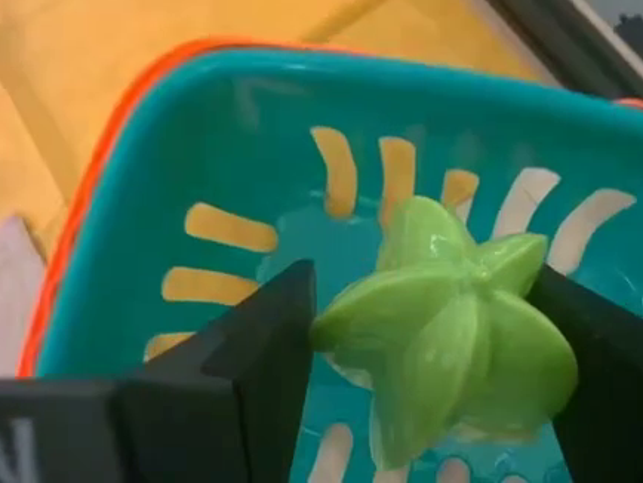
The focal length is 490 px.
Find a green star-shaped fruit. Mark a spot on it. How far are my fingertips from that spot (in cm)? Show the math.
Where the fingertips would meet: pixel (420, 298), depth ~ 10.9 cm
Green star-shaped fruit: pixel (443, 329), depth ~ 8.0 cm
Ahead = object depth - fingertip depth = 8.0 - 10.9 = -2.9 cm
Right of the fingertips ~ 0.1 cm
Down from the fingertips ~ 0.0 cm
Distance = sqrt(ahead**2 + right**2 + down**2) = sqrt((-2.9)**2 + 0.1**2 + 0.0**2) = 2.9 cm
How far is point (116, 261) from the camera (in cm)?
15.7
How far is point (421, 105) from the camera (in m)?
0.153
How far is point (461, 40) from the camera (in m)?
0.241
